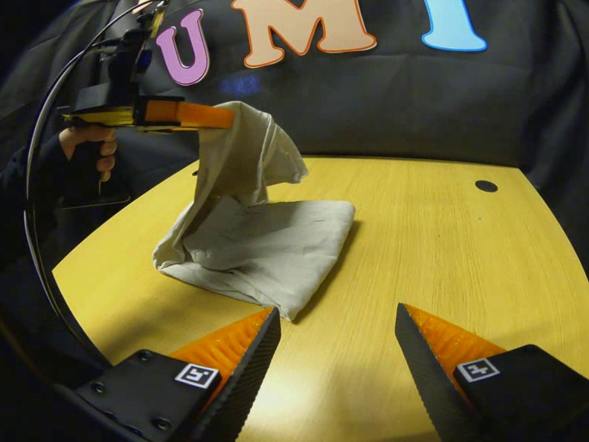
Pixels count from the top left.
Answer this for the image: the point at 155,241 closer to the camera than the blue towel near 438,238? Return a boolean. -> This photo doesn't show any blue towel.
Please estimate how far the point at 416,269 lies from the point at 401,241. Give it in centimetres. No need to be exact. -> 7 cm
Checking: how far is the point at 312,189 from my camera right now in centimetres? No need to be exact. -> 55 cm
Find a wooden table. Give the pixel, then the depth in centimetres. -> 454,258, 29 cm
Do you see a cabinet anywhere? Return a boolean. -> false
